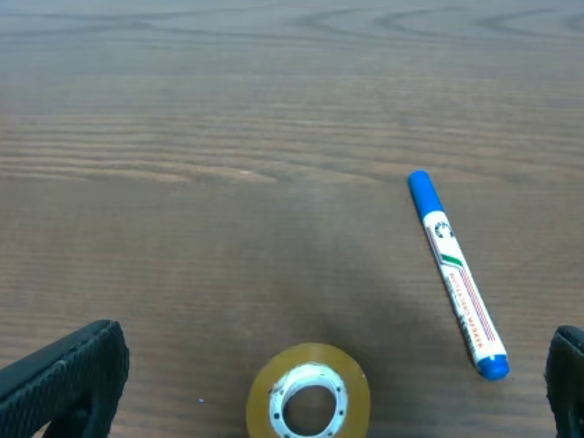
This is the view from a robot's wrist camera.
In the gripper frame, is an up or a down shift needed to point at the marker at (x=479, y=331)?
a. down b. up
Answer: a
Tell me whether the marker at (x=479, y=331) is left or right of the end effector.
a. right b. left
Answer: a
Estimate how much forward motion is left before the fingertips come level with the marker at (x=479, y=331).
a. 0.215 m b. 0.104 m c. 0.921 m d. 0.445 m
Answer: b
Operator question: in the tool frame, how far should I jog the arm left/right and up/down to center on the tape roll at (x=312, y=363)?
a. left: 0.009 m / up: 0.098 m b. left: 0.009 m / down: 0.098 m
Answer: b
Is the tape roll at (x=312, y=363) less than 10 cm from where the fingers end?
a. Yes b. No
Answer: b
